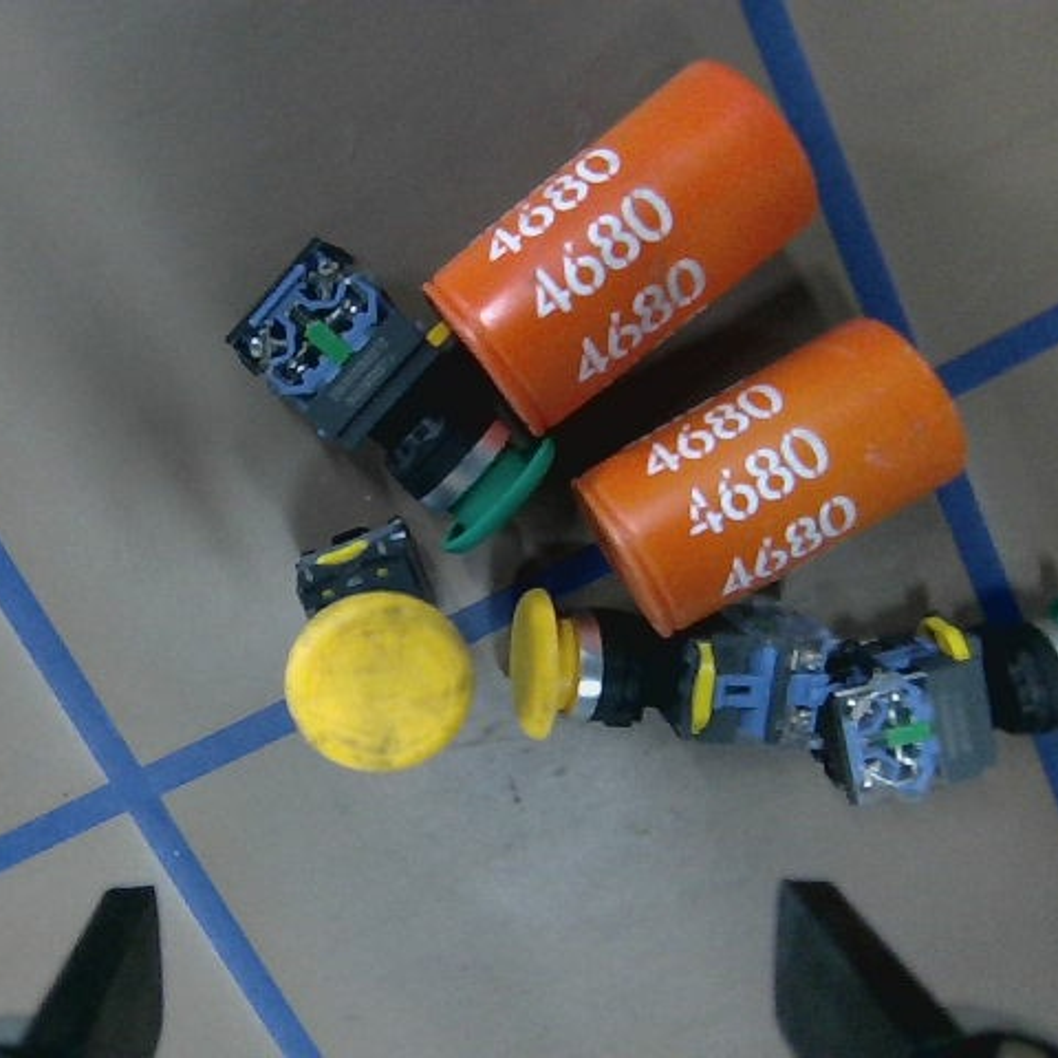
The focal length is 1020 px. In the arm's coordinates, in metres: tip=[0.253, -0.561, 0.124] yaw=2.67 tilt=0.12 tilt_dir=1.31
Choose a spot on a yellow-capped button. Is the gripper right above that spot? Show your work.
Yellow-capped button: at (380, 682)
Spot straight below the gripper: (447, 757)
Offset right in the picture ≈ -0.014 m
Offset up in the picture ≈ 0.016 m
Picture right, in the arm's axes = (cos(yaw), sin(yaw)) = (cos(2.67), sin(2.67)) = (-0.891, 0.454)
Picture up, in the arm's axes = (-sin(yaw), cos(yaw)) = (-0.454, -0.891)
Move = offset right · picture right + offset up · picture up = -0.014 · (-0.891, 0.454) + 0.016 · (-0.454, -0.891) = (0.005, -0.021) m
Target = tip + move = (0.253, -0.561) + (0.005, -0.021) = (0.258, -0.582) m
Distance to move = √(0.005² + (-0.021)²) = 0.022 m
Lined up (within 0.02 m)? 0.022 ≥ 0.02, so no
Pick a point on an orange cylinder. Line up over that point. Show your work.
Orange cylinder: at (845, 430)
Spot straight below the gripper: (447, 757)
Offset right in the picture ≈ 0.092 m
Offset up in the picture ≈ 0.062 m
Picture right, in the arm's axes = (cos(yaw), sin(yaw)) = (cos(2.67), sin(2.67)) = (-0.891, 0.454)
Picture up, in the arm's axes = (-sin(yaw), cos(yaw)) = (-0.454, -0.891)
Move = offset right · picture right + offset up · picture up = 0.092 · (-0.891, 0.454) + 0.062 · (-0.454, -0.891) = (-0.110, -0.013) m
Target = tip + move = (0.253, -0.561) + (-0.110, -0.013) = (0.143, -0.574) m
Distance to move = √((-0.110)² + (-0.013)²) = 0.111 m
Lined up to begin with (within 0.02 m)? 0.111 ≥ 0.02, so no
